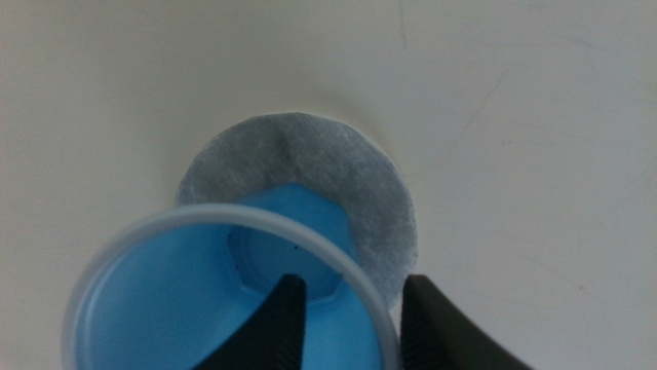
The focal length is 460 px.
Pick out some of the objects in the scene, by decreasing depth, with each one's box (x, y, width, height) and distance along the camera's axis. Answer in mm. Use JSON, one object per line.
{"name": "blue octagonal object", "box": [227, 183, 130, 119], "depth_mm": 183}
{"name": "gray round pad", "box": [177, 113, 240, 194], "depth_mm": 171}

